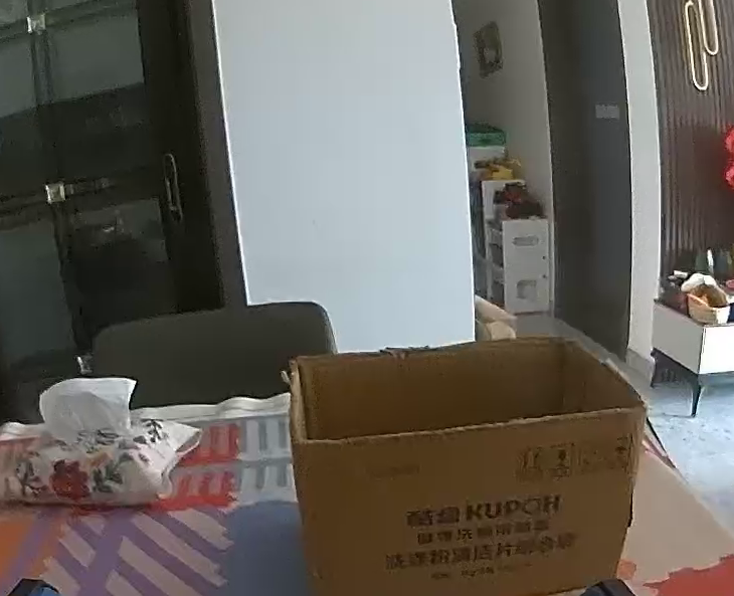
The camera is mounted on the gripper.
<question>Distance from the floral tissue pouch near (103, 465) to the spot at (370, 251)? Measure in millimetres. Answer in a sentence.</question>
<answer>In the real scene, the spot at (370, 251) and the floral tissue pouch near (103, 465) are separated by 1113mm, point to point.</answer>
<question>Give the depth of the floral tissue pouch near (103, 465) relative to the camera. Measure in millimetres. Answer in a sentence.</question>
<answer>The camera is separated from the floral tissue pouch near (103, 465) by 553mm.</answer>
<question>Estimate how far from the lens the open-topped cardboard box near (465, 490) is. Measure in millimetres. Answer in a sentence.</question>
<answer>The open-topped cardboard box near (465, 490) appears at a camera distance of 370mm.</answer>
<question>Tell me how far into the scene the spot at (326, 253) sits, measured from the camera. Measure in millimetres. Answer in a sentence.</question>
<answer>In camera coordinates, the spot at (326, 253) has a depth of 1582mm.</answer>
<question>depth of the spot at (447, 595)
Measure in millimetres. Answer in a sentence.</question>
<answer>By my estimate, the spot at (447, 595) is 395mm from the camera.</answer>
